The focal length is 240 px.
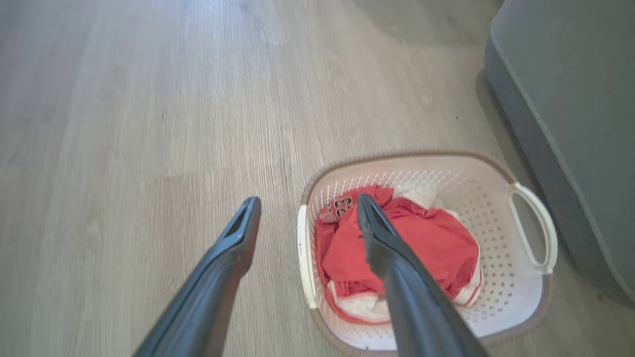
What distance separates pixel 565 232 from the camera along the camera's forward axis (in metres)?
0.395

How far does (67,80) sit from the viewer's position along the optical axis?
0.587 metres

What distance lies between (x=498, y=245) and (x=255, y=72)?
59.3 centimetres

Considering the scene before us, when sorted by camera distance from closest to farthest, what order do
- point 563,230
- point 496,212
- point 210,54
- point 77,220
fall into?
point 496,212, point 563,230, point 77,220, point 210,54

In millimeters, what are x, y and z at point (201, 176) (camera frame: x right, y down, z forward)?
(-233, 14, 491)

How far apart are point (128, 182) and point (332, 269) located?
1.465 ft

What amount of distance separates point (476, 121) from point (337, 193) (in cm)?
38.6

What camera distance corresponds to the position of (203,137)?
0.525 meters

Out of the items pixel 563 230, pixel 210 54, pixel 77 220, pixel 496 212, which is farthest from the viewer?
pixel 210 54

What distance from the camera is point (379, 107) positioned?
551 mm

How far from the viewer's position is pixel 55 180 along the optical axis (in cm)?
49.2

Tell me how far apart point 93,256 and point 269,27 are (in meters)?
0.652

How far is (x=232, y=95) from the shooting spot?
56.5 cm

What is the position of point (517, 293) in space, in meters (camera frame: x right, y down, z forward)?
(0.260, 0.161, 0.299)

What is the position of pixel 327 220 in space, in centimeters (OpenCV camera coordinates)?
(2.0, 8.4, 40.2)

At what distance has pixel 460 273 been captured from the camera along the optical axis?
1.182 feet

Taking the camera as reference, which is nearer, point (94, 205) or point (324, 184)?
point (324, 184)

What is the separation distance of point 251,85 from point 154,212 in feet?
1.138

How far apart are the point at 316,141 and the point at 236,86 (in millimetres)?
239

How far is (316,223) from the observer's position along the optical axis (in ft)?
1.291

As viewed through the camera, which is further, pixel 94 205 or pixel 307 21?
pixel 307 21

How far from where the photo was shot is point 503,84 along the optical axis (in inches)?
18.06

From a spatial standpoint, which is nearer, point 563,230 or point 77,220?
point 563,230
